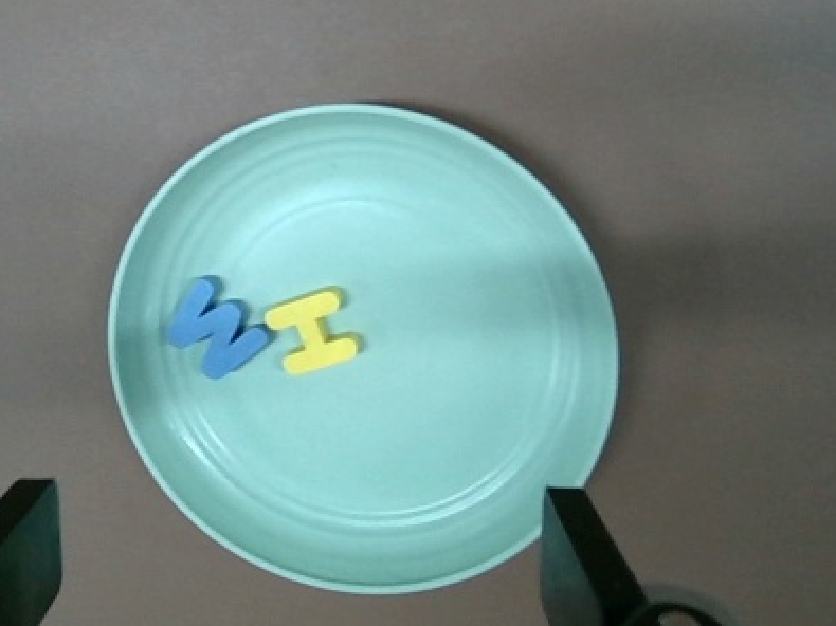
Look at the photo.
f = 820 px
Is the gripper's right side, from the camera's view, the side facing the blue zigzag letter?

no

In a per-half count of items, which half's total, left or right, does the blue zigzag letter add to?

left

